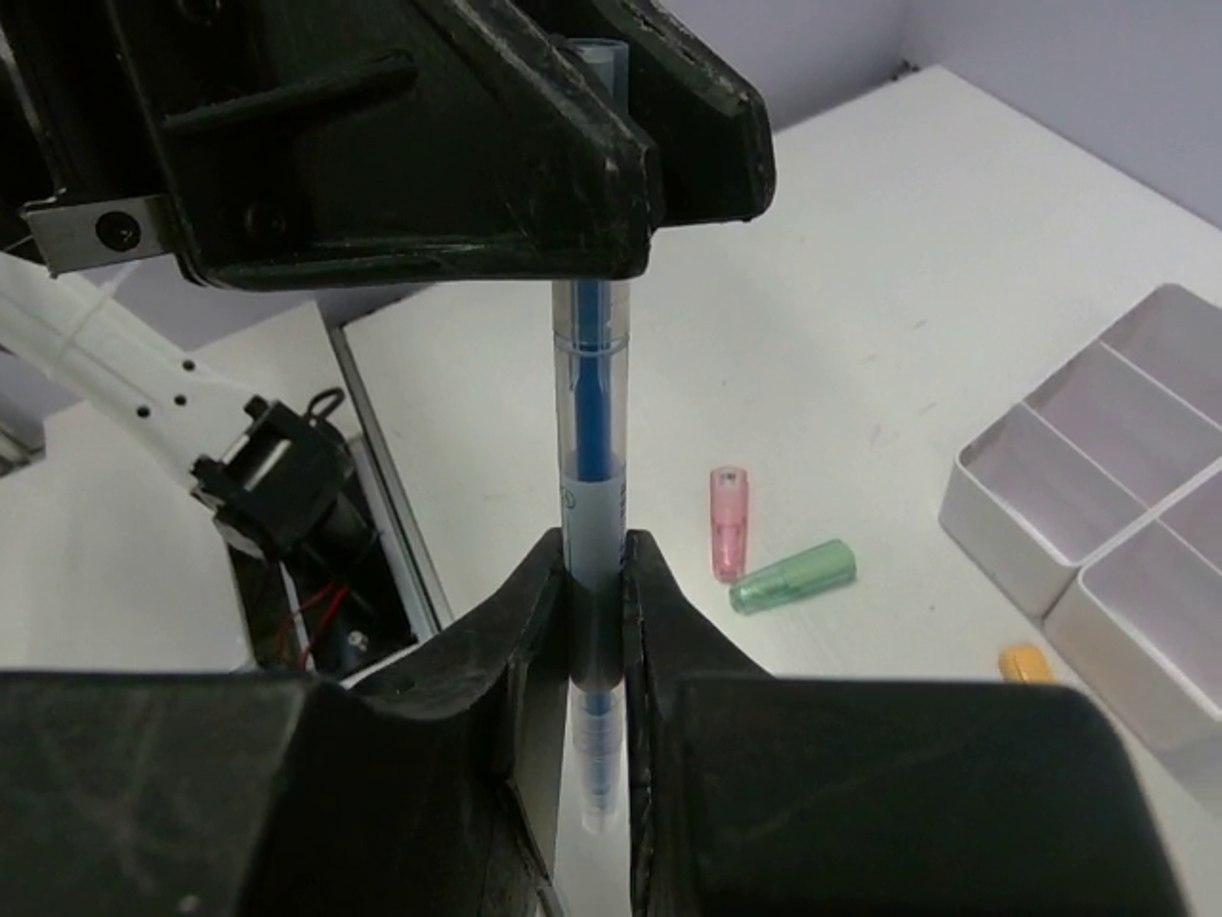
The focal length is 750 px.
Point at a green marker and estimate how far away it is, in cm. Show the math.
Position in the image: (825, 568)
Endpoints: (730, 598), (851, 558)
Apparent span = √((851 - 730)² + (598 - 558)²) = 127 px
Real span ≈ 8.3 cm
Depth = focal length × real span / apparent span = 750 × 8.3 / 127 = 49.0 cm
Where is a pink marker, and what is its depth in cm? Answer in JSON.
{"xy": [728, 482], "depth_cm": 53.4}
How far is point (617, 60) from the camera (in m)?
0.082
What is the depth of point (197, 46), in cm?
10.5
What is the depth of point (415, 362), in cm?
67.0
